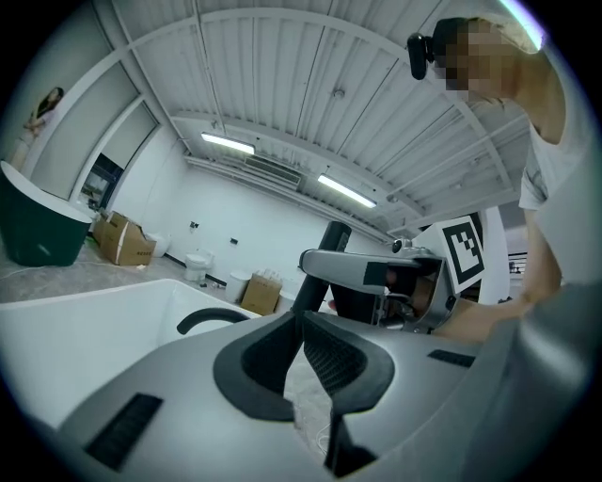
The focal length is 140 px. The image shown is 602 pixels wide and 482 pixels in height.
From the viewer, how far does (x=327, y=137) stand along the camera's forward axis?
1857mm

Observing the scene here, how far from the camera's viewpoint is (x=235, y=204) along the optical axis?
330.1cm

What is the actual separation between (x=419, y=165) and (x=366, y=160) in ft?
2.679

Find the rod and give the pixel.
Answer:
(331, 247)

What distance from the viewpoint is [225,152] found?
113.30 inches

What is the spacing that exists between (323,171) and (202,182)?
3117 millimetres

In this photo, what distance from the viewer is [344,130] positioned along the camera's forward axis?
5.349 ft

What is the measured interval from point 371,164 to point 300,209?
6.623ft

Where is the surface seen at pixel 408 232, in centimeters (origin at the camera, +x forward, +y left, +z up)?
(305.8, -271.5, 25.2)

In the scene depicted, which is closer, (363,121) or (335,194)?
(363,121)

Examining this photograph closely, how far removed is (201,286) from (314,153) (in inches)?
122.55

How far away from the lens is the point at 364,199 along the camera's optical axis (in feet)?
7.796

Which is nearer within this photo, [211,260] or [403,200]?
[403,200]

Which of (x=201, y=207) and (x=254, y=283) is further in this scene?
(x=201, y=207)

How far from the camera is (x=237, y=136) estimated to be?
2.289 m

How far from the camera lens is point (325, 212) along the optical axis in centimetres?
336.9

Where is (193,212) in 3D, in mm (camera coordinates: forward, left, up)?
(3056, 2711, 755)

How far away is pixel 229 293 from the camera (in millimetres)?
2306
